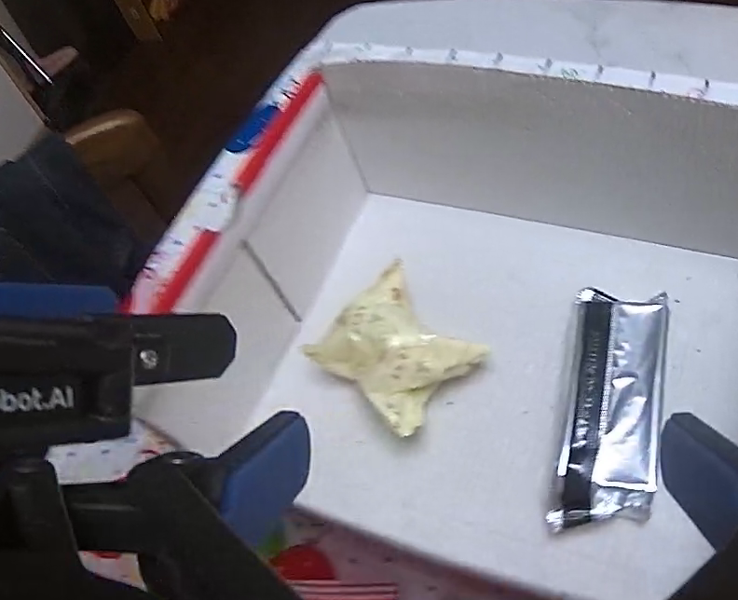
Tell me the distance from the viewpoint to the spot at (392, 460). 0.347 m
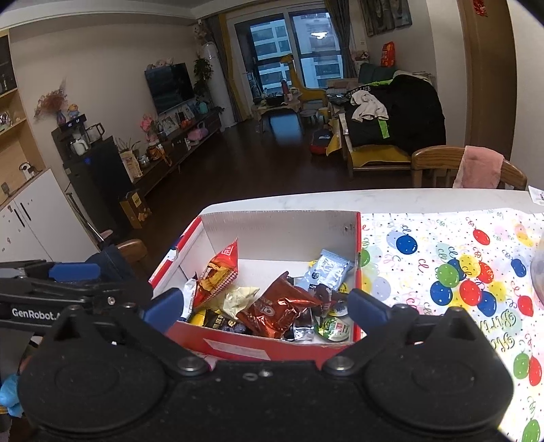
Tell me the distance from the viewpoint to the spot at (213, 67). 3.867 m
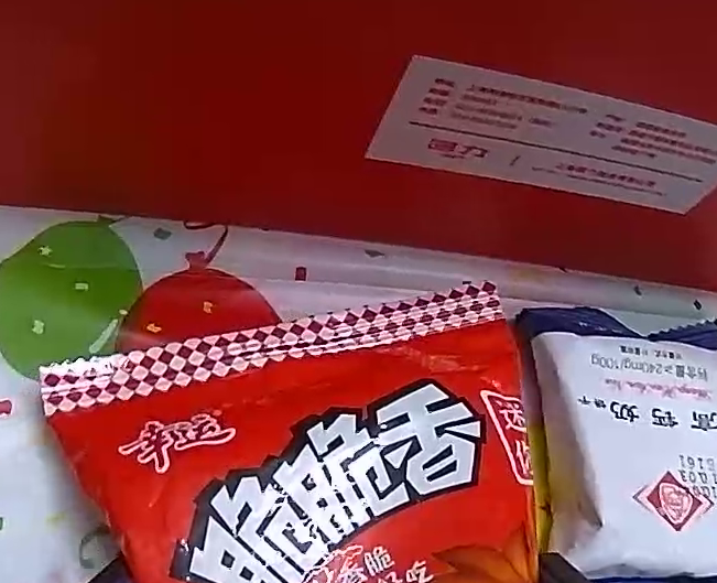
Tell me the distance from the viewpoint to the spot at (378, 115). 0.158 m
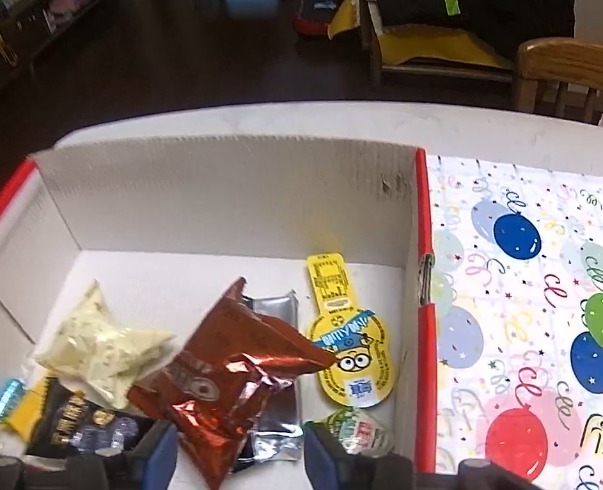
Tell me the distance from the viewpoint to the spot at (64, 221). 0.363 m
